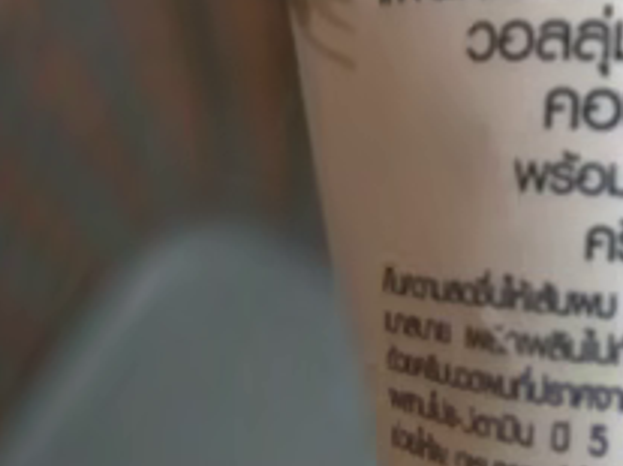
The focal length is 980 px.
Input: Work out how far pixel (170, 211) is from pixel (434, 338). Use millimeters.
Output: 402mm
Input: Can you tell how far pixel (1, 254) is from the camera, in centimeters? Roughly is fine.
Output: 42cm
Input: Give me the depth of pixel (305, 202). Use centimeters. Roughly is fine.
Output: 46cm
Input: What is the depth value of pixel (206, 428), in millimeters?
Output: 434mm
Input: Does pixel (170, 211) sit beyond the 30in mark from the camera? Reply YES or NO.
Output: NO
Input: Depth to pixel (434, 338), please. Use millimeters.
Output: 63mm
